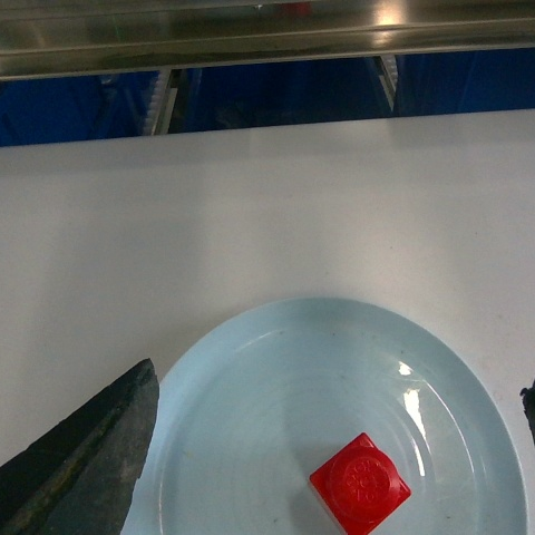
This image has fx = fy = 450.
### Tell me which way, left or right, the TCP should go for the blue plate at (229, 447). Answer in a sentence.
From the hand's current position, the blue plate at (229, 447) is to the left.

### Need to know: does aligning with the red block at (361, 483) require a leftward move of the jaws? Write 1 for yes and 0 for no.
0

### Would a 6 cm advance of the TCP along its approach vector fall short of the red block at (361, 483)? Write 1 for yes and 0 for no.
0

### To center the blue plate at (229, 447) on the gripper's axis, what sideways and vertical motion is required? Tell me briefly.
Go 4.7 cm to the left and 11.4 cm down.

